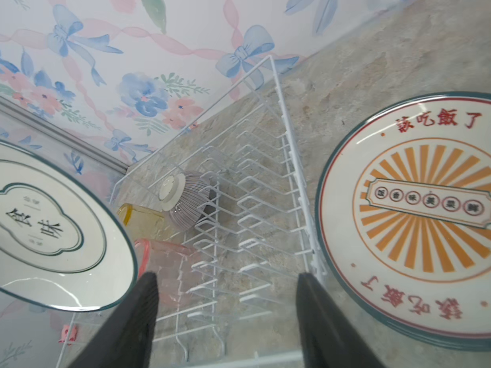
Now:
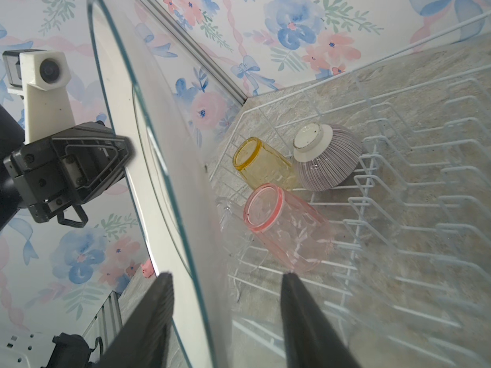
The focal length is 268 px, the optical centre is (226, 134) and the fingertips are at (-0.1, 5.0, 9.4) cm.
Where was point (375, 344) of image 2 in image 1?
[240, 332]
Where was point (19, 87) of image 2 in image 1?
out of view
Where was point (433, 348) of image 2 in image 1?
[268, 309]
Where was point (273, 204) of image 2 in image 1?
[142, 257]
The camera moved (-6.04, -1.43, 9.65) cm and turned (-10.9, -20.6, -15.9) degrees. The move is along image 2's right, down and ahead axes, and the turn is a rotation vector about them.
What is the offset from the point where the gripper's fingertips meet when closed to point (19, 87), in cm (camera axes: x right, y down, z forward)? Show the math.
In image 1: out of view, so can't triangulate
Depth by eye: about 24.9 cm
Right of the camera: about -19.2 cm
Down from the camera: about -4.1 cm
From the fingertips = (right, down, depth) - fingertips = (-19.2, -4.1, 24.9) - (-0.1, 5.0, 9.4) = (-19.1, -9.1, 15.5) cm
Between the fingers? no
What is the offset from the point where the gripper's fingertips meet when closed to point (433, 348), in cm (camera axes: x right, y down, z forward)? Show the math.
In image 1: (268, 309)
Lens distortion: small
Corrected for the turn = (268, 309) rotated by (10.9, 20.6, 15.9) degrees = (321, 273)
Disparity in x = 321 - 433 = -112 px
Pixels from centre = 321 - 226 = 95 px
Depth = (focal length * move right - pixels from centre * move ahead) / disparity = (268 * (-6.04) - 95 * 9.65) / (-112) = (-1618.72 - 916.75) / (-112) = -2535.47 / (-112) = 22.6 cm
Right of the camera: about 17.6 cm
Down from the camera: about 16.9 cm
From the fingertips = (right, down, depth) - fingertips = (17.6, 16.9, 22.6) - (-0.1, 5.0, 9.4) = (17.7, 11.9, 13.2) cm
Between the fingers? no
